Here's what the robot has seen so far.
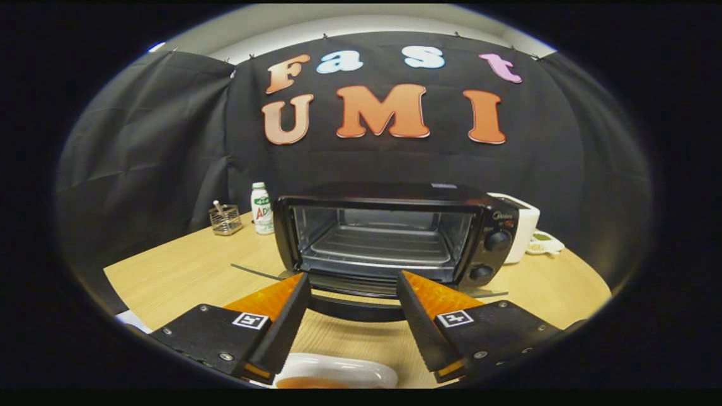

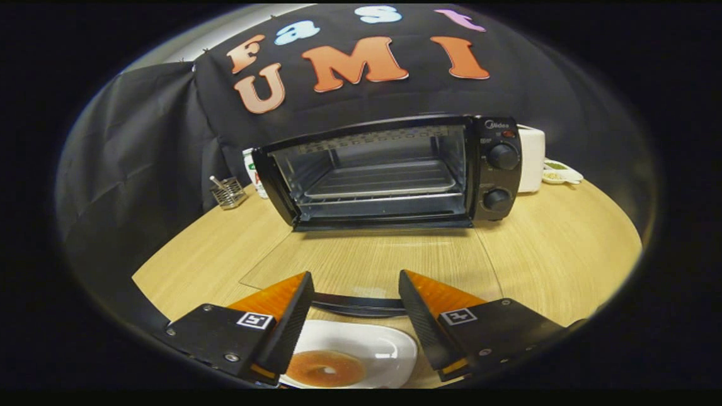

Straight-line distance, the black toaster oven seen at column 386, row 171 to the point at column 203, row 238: 546 mm.
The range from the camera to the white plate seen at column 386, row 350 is 128 mm.
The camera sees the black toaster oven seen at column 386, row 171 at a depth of 406 mm.
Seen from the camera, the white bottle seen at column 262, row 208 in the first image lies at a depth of 628 mm.
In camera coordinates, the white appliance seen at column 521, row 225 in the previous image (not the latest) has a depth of 315 mm.
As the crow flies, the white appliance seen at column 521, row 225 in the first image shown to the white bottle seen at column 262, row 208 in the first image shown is 718 mm.
